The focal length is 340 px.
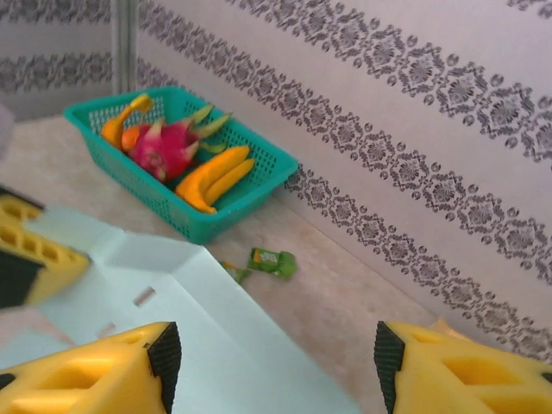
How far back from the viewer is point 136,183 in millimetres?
548

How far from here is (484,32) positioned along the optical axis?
16.01 inches

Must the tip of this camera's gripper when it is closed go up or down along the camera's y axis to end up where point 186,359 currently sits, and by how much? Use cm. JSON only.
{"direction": "down", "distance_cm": 6.3}

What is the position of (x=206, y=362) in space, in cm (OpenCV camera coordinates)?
(-4.5, 9.8, 21.9)

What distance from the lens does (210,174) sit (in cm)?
59.8

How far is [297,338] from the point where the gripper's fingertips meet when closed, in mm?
424

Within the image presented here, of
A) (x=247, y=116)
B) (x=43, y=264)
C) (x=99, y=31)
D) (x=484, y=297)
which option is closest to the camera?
(x=43, y=264)

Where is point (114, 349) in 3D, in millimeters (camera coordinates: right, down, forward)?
(-35, 30, 73)

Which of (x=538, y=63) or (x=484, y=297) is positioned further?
(x=484, y=297)

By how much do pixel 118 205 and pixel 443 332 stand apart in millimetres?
574

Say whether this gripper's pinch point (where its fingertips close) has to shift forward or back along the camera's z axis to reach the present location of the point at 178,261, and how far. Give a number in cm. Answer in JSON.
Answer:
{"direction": "forward", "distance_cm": 12.3}

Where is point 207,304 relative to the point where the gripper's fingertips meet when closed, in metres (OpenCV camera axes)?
(-0.044, 0.024, 0.120)

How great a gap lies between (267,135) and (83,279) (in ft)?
1.613

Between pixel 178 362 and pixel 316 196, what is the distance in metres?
0.572

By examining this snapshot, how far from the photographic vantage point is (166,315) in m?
0.225

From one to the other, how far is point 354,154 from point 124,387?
54.9 centimetres

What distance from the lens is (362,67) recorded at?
509 mm

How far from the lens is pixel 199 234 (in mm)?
526

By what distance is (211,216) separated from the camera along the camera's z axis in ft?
1.556

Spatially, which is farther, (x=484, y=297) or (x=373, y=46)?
(x=484, y=297)

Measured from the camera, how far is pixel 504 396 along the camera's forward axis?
0.057 metres

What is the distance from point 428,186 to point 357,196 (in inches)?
4.77

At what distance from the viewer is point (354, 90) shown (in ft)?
1.740

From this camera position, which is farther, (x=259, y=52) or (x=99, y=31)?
(x=99, y=31)

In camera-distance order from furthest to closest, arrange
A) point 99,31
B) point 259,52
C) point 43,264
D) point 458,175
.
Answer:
point 99,31, point 259,52, point 458,175, point 43,264

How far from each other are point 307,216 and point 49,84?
616 mm

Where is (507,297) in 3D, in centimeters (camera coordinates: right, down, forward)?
(35.2, 13.3, 51.1)
